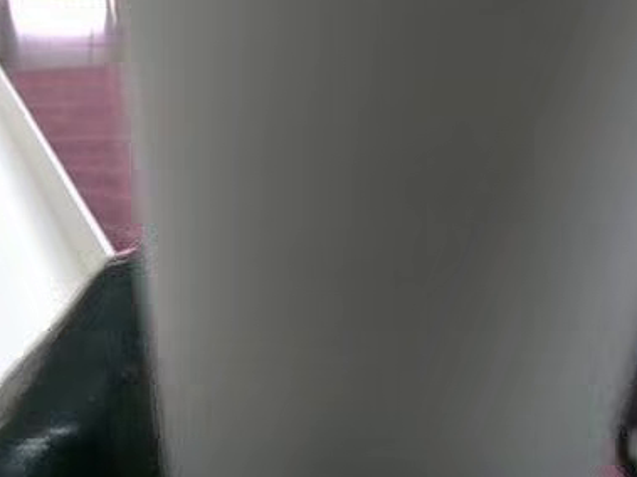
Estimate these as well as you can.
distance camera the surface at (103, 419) About 6.0 cm
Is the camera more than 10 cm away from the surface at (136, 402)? No
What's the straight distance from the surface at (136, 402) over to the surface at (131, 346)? About 0.5 cm
